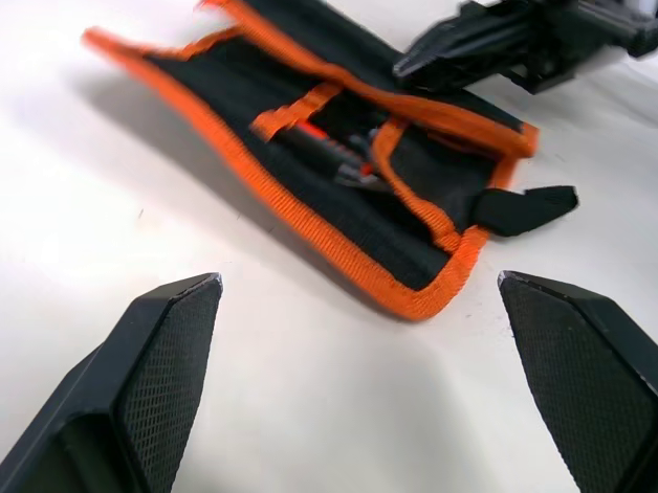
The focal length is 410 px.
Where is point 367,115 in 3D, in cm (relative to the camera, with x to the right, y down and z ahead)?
(1.7, -5.7, 18.1)

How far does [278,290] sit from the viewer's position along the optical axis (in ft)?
0.450

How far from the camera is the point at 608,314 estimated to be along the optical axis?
0.235 ft

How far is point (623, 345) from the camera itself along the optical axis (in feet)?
0.211

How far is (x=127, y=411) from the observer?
57 mm

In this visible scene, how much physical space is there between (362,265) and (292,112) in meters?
0.071

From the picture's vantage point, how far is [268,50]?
183 millimetres

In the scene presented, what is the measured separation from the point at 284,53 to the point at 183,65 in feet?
0.143

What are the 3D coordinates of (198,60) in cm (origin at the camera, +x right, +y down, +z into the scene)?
(-5.5, -7.9, 17.3)

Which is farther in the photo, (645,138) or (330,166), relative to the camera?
(645,138)

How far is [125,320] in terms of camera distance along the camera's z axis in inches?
2.74

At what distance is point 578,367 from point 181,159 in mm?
148

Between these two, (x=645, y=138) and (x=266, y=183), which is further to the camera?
(x=645, y=138)

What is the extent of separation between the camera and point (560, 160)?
0.208 m

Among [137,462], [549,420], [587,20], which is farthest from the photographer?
[587,20]

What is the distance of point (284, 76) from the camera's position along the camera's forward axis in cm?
18.5

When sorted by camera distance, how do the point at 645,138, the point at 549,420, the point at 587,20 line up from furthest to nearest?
the point at 645,138 → the point at 587,20 → the point at 549,420

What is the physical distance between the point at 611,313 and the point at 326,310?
0.082 metres

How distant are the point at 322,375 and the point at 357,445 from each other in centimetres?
2.1

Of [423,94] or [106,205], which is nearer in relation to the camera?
[106,205]

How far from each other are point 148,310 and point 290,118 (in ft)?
0.361

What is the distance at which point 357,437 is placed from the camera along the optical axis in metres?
0.113

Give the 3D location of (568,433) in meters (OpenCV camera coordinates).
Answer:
(0.043, 0.034, 0.074)
